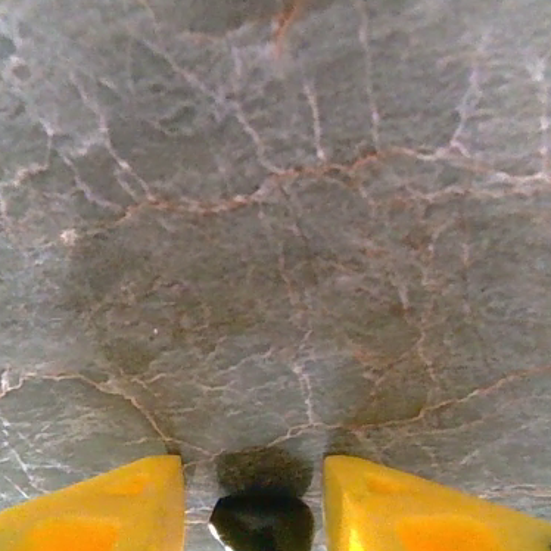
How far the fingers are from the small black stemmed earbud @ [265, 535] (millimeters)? 8 mm, roughly.
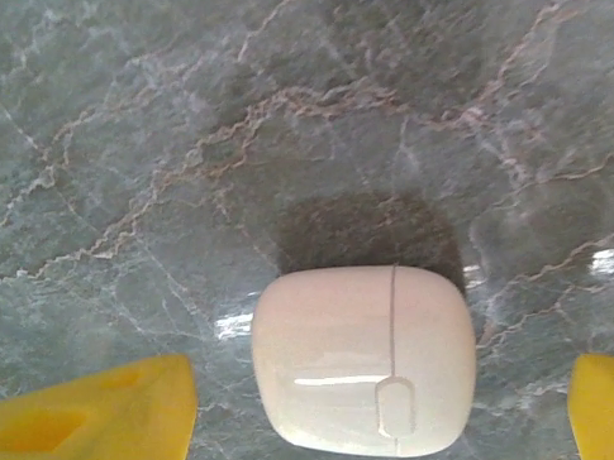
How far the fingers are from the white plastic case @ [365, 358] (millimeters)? 5 mm, roughly.
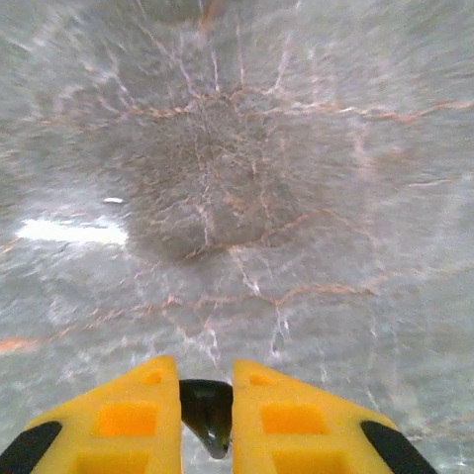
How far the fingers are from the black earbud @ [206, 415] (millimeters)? 8 mm, roughly.
